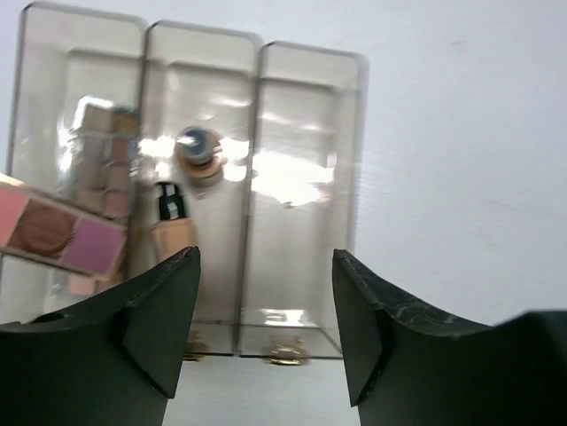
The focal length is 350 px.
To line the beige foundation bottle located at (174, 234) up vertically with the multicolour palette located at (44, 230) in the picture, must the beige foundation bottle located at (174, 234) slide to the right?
no
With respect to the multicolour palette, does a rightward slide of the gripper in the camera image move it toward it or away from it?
away from it
